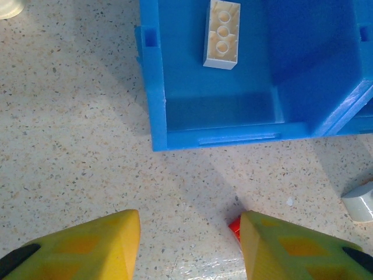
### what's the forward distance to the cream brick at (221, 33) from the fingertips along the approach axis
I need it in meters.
Close to 0.185 meters.

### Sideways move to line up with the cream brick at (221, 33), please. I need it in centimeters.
That's 3.1 centimeters right.

